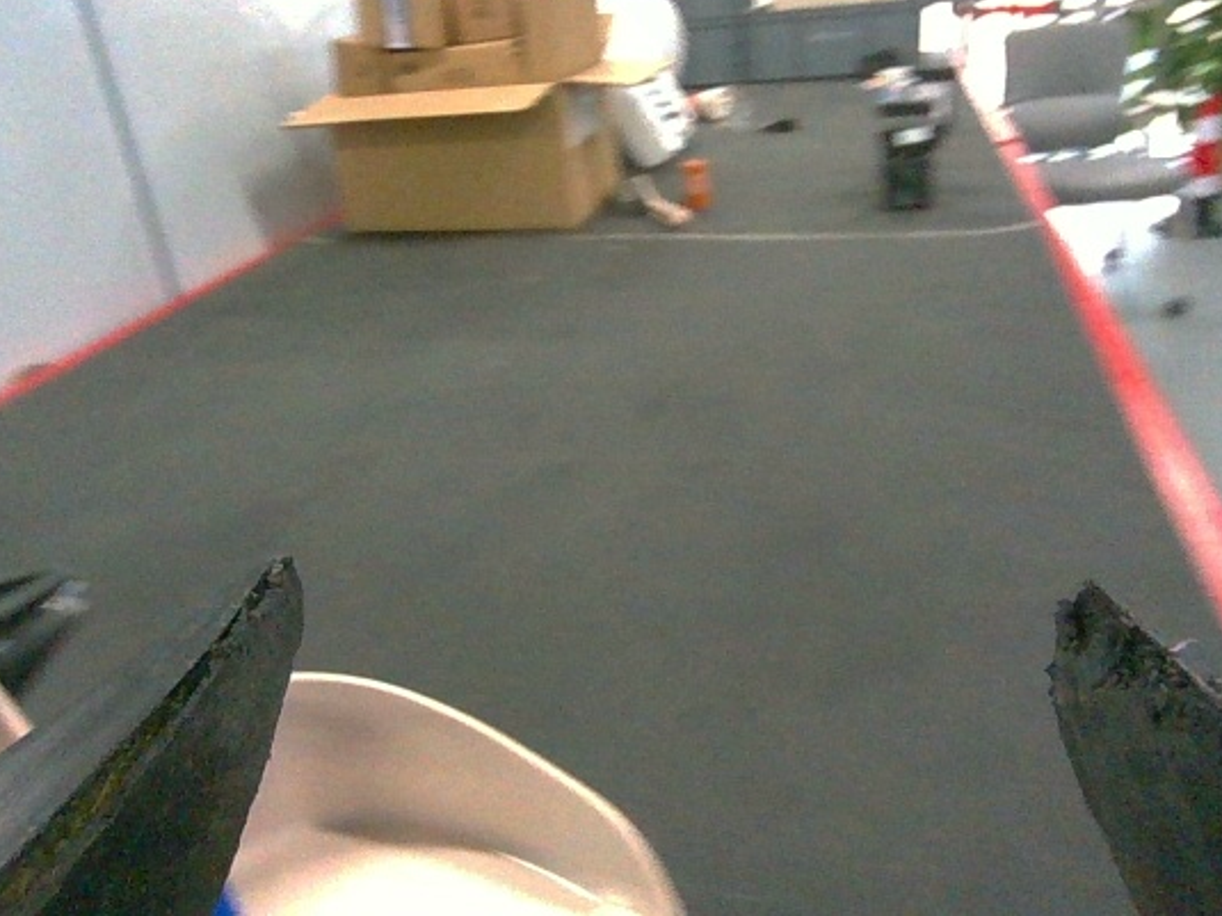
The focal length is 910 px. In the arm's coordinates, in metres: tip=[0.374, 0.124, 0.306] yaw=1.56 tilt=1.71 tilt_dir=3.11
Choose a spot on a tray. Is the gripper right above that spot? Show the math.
Tray: pixel (441, 802)
Spot straight below the gripper: below the image
Gap right in the image ≈ -0.082 m
Gap up in the image ≈ 0.136 m
Image right, in the arm's axes = (cos(yaw), sin(yaw)) = (cos(1.56), sin(1.56)) = (0.011, 1.000)
Image up, in the arm's axes = (-sin(yaw), cos(yaw)) = (-1.000, 0.011)
Move = gap right × image right + gap up × image up = -0.082 × (0.011, 1.000) + 0.136 × (-1.000, 0.011) = (-0.137, -0.081) m
Target = tip + move = (0.374, 0.124) + (-0.137, -0.081) = (0.237, 0.043) m
Distance to move = √((-0.137)² + (-0.081)²) = 0.159 m
Lined up (within 0.02 m)? 0.159 ≥ 0.02, so no
